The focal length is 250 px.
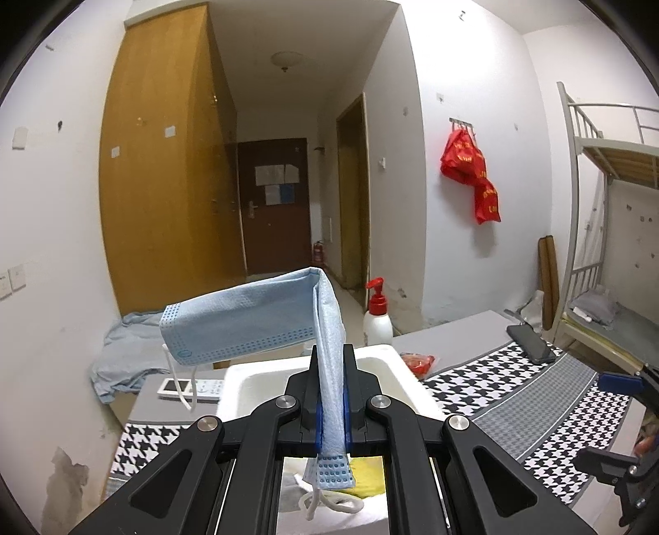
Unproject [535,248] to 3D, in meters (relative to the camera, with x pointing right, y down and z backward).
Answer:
(1.812, -0.334, -1.698)

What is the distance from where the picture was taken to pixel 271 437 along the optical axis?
0.206ft

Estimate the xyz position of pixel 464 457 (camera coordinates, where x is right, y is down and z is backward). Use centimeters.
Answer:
(3.6, 4.7, -5.1)

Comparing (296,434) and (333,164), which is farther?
(333,164)

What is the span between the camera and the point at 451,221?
138.0 centimetres

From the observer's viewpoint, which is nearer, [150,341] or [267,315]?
[267,315]

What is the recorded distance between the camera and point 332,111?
2.57m

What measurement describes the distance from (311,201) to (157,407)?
3703mm

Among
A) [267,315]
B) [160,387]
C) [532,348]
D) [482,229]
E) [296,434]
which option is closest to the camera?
[296,434]

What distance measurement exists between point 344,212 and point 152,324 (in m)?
2.26

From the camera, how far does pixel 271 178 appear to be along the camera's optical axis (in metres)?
3.47

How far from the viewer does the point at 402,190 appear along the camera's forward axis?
1541 millimetres

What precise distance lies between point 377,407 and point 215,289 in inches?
68.26

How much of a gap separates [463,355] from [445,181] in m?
1.18

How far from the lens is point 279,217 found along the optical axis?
12.072 feet

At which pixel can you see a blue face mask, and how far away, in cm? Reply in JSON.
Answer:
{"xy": [256, 321], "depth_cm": 11.7}

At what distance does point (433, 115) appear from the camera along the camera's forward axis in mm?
1149

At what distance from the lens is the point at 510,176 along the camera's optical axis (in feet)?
4.61
